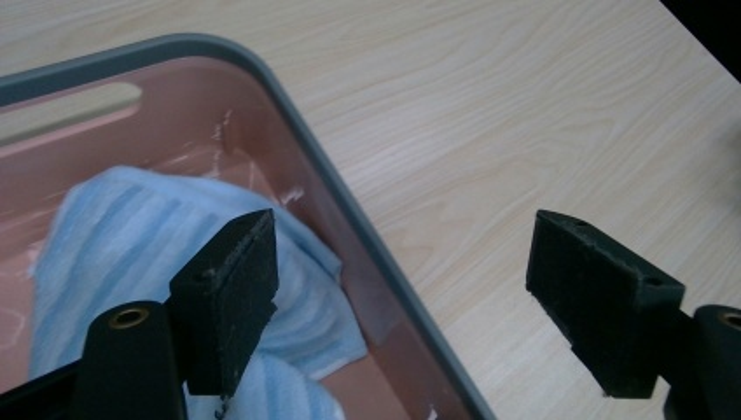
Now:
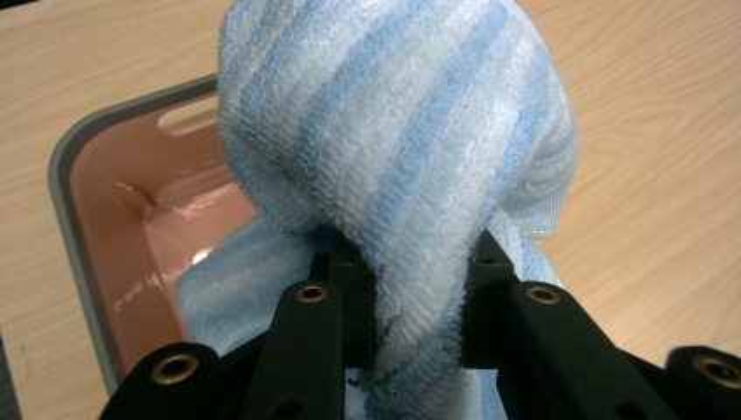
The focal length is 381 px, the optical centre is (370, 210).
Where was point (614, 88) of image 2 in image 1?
[548, 94]
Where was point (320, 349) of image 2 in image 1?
on the gripper
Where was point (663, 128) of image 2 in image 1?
[597, 137]
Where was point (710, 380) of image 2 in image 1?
on the gripper
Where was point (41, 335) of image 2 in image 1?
out of view
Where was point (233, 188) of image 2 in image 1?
hidden
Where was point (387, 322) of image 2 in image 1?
out of view
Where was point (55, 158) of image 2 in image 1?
out of view
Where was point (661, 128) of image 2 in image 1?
[596, 137]
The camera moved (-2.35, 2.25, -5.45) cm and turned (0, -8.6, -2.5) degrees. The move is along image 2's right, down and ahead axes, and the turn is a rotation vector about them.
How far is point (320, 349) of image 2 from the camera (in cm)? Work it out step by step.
In image 1: it moves with the camera, so can't triangulate
Estimated depth ≈ 5.8 cm
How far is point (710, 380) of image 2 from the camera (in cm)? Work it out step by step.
In image 1: it moves with the camera, so can't triangulate
Estimated depth ≈ 5.6 cm
